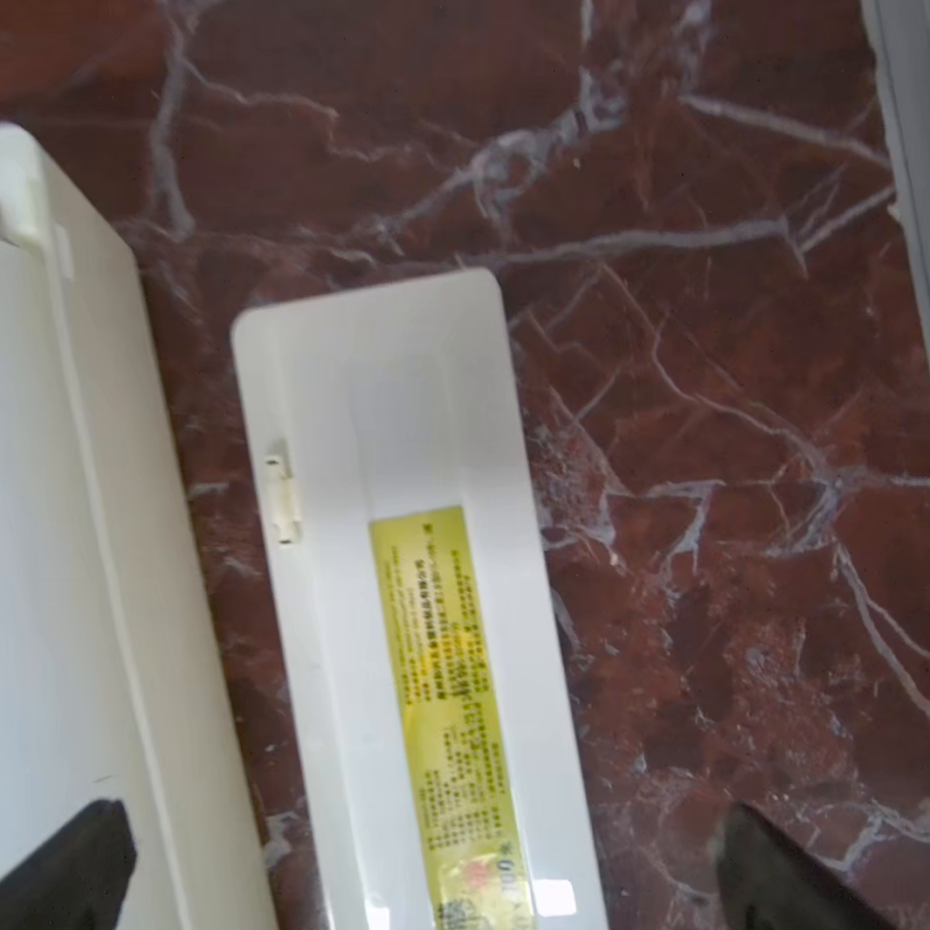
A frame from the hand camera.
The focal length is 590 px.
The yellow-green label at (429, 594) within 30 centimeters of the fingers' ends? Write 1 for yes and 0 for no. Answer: 1
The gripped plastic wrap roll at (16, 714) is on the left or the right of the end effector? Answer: left
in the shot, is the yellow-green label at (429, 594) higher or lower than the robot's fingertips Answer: higher
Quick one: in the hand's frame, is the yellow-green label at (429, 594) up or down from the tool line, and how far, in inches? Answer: down: 1.3 inches
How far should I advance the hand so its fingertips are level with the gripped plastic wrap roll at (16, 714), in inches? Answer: 1.8 inches
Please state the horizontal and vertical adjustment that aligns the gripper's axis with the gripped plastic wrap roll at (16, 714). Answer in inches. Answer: left: 4.0 inches; down: 1.0 inches
